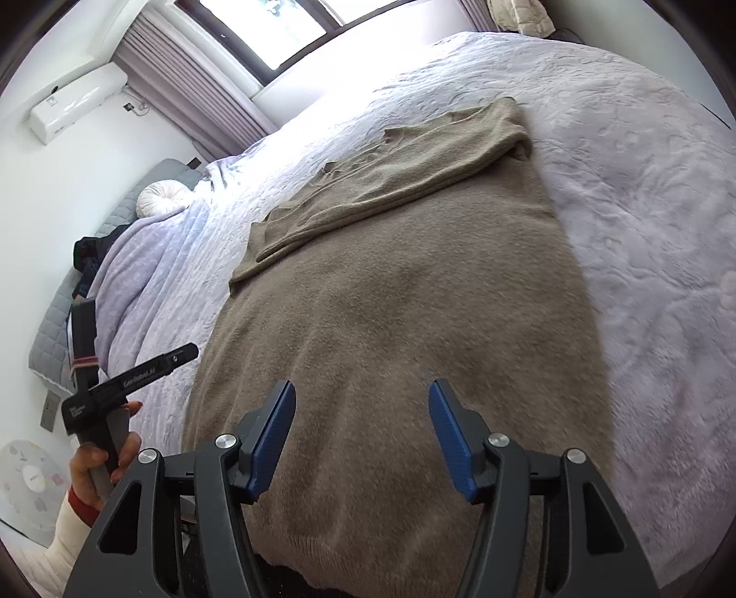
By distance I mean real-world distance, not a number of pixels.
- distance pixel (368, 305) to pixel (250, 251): 342 millimetres
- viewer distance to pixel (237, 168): 1416 millimetres
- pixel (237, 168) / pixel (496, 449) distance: 1803 millimetres
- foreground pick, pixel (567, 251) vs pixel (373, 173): pixel (567, 251)
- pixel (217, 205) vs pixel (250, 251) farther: pixel (217, 205)
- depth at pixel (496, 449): 69 millimetres
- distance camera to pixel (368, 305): 208 millimetres
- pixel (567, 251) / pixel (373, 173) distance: 263 millimetres
